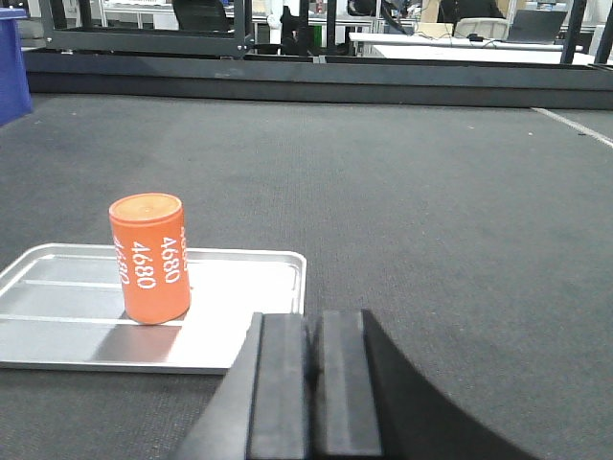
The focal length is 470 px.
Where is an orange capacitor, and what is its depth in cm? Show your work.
Pixel: (147, 220)
Edge pixels: (143, 194), (165, 321)
Size in the image = √((165 - 143)² + (321 - 194)²) = 129 px
Physical size ≈ 9.1 cm
Depth = focal length × physical size / size in the image = 470 × 9.1 / 129 = 33.2 cm
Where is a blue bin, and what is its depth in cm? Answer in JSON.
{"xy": [15, 101], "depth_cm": 80.6}
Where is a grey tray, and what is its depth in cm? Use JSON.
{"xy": [64, 320], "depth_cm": 33.5}
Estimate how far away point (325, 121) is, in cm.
86.7
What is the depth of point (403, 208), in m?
0.530
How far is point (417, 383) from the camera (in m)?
0.087
